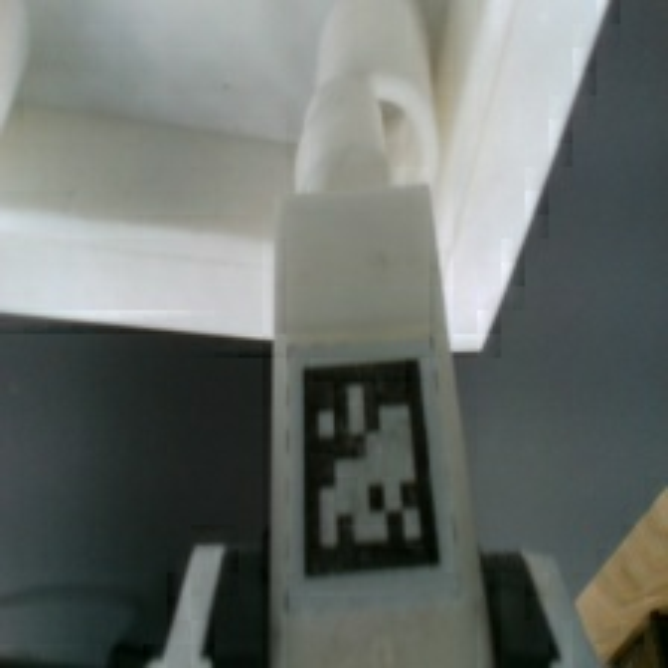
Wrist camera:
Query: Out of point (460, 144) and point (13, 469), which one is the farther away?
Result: point (13, 469)
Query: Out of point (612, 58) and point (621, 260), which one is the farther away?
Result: point (621, 260)
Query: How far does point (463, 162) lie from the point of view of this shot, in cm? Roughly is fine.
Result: 12
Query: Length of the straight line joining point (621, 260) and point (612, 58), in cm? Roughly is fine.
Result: 6
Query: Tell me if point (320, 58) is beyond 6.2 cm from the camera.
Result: Yes
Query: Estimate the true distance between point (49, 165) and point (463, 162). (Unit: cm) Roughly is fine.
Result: 12
